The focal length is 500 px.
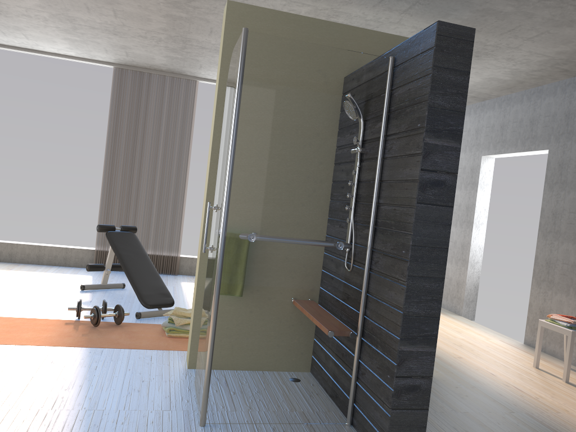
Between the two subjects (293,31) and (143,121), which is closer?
(293,31)

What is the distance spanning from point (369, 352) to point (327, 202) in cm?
84

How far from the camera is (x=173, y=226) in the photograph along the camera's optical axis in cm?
695

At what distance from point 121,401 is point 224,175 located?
4.58 ft

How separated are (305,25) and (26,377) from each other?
288cm

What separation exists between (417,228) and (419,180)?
0.75 feet

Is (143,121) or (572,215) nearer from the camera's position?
(572,215)

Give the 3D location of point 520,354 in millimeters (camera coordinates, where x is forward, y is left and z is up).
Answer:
(4824, -2249, -1336)

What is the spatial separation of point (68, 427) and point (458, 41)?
2654mm

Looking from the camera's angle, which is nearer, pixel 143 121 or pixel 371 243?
pixel 371 243

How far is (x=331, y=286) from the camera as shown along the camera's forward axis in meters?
2.73

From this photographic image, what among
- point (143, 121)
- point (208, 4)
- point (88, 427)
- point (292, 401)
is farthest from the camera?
point (143, 121)

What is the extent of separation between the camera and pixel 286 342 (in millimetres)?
2690

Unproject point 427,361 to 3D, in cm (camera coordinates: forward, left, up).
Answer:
(243, -68, -71)

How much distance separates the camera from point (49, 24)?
17.0 ft

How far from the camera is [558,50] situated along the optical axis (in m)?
4.30

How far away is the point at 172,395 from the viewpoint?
9.72 ft

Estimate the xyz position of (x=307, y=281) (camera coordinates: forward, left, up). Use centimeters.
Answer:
(270, -10, -35)

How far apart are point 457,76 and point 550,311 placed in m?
3.54

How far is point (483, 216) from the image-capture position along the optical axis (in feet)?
20.9

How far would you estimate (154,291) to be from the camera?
4814mm

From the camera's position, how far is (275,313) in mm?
2666

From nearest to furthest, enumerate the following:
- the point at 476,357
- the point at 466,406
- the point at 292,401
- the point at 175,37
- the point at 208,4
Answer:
1. the point at 292,401
2. the point at 466,406
3. the point at 208,4
4. the point at 476,357
5. the point at 175,37
